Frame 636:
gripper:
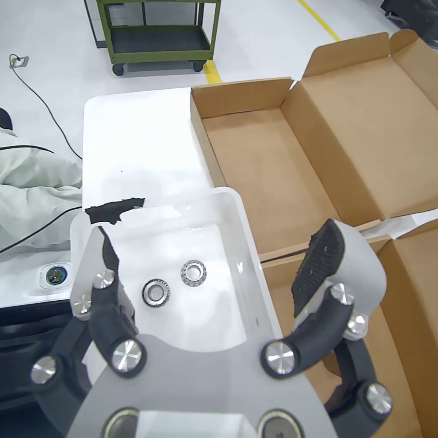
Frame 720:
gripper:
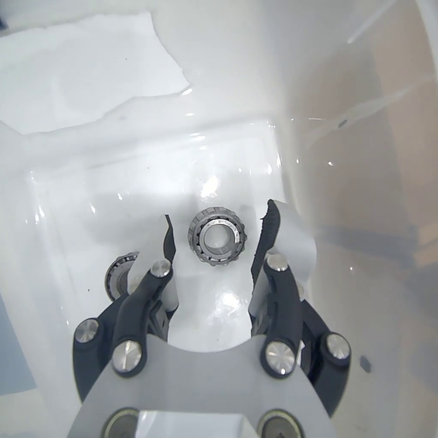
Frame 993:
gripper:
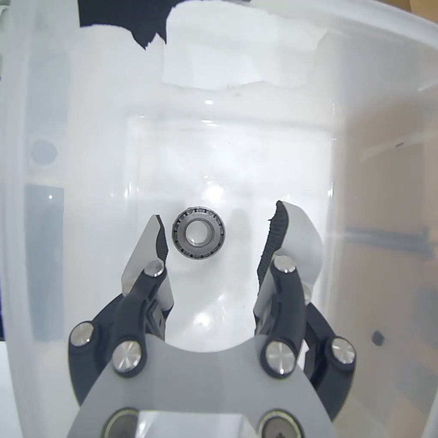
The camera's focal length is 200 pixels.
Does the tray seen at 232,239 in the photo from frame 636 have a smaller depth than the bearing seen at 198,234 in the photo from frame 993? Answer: No.
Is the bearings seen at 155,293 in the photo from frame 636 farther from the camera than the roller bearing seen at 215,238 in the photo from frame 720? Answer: Yes.
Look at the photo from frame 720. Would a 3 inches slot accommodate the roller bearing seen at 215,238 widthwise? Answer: Yes.
